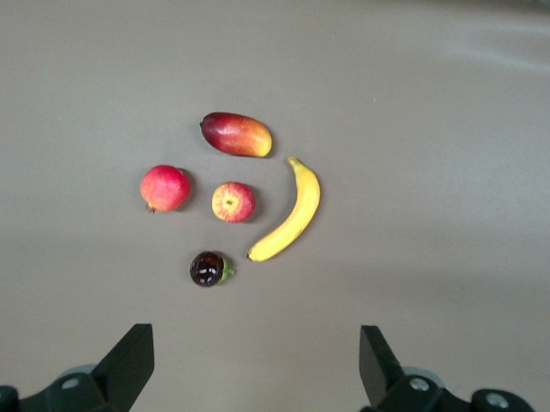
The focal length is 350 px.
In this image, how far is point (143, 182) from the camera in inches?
23.14

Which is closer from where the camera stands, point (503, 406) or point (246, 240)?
point (503, 406)

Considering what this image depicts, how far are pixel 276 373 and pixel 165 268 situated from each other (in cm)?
28.3

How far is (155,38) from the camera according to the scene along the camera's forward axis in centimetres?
62.5

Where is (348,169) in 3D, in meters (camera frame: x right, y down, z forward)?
(0.127, -0.063, 0.607)

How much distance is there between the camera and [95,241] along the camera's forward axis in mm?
660

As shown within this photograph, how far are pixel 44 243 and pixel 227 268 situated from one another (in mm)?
363

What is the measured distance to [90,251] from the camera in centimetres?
66.2

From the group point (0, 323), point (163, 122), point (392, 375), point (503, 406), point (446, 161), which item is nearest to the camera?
point (503, 406)

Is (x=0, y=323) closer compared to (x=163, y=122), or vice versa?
(x=163, y=122)

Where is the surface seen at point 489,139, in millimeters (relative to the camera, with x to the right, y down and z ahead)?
(359, -111, 581)

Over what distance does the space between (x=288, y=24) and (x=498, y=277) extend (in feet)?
1.847

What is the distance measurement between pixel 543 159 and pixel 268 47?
1.633 feet

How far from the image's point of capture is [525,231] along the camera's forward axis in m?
0.583

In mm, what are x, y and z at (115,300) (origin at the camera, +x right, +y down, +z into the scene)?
(-303, 179, 663)

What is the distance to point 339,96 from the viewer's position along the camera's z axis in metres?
0.600

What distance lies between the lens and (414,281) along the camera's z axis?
0.606 meters

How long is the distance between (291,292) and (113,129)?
439mm

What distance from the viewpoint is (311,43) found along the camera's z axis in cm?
60.0

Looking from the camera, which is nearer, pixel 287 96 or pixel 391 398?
pixel 391 398

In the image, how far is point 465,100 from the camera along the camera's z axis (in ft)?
1.907

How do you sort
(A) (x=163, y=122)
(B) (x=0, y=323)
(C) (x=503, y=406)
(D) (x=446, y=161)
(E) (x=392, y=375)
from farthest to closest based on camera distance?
(B) (x=0, y=323)
(A) (x=163, y=122)
(D) (x=446, y=161)
(E) (x=392, y=375)
(C) (x=503, y=406)

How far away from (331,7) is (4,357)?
90.1 cm
